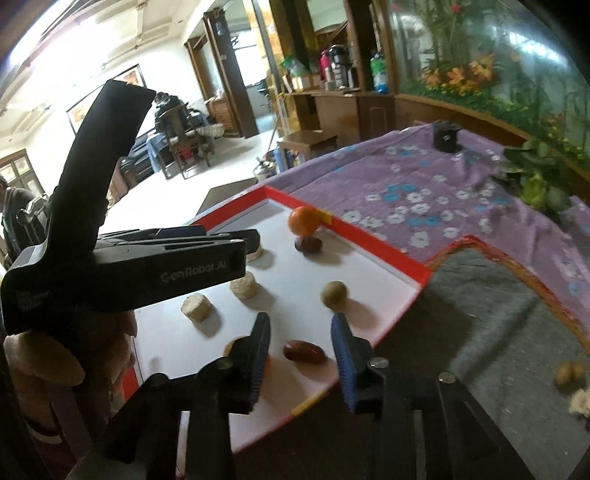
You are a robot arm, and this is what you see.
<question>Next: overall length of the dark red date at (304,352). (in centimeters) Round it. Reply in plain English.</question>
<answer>The estimated length of the dark red date at (304,352) is 3 centimeters.</answer>
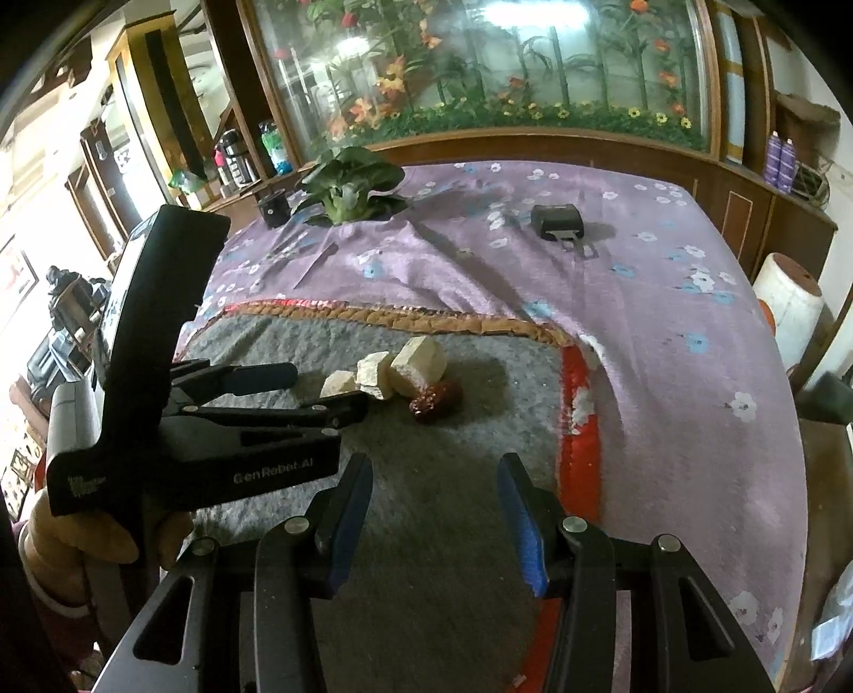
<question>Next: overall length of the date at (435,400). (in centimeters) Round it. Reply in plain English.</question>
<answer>The estimated length of the date at (435,400) is 3 centimeters.</answer>
